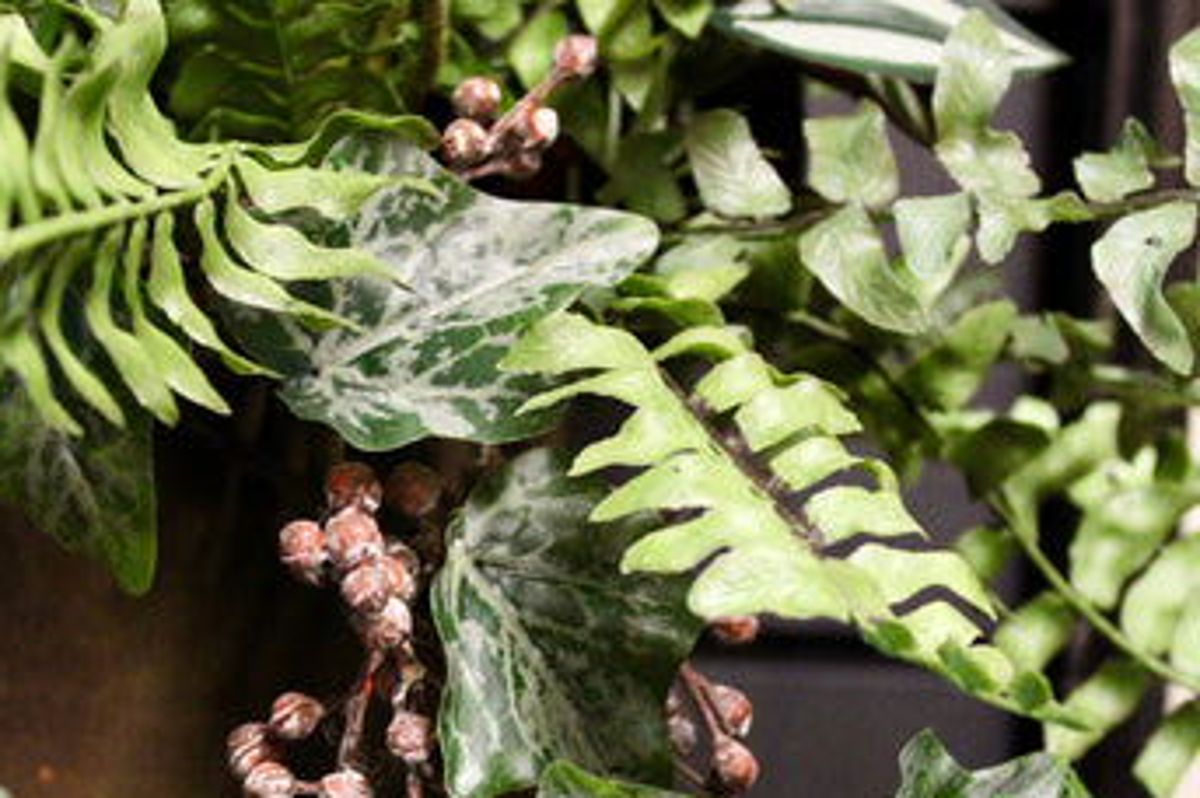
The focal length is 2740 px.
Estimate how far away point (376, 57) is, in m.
0.500
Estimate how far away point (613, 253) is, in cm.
45.3
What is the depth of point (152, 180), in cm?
42.4
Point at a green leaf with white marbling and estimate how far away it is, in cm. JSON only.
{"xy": [439, 306], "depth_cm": 46.0}
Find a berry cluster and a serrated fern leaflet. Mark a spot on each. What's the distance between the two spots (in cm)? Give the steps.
Berry cluster: at (341, 785), depth ≈ 45.1 cm
Serrated fern leaflet: at (767, 498), depth ≈ 43.6 cm
Offset across the image ≈ 8.3 cm
Depth offset = 45.1 − 43.6 = 1.5 cm
Distance = √(offset across the image² + depth offset²) = √(8.3² + 1.5²) = 8.4 cm
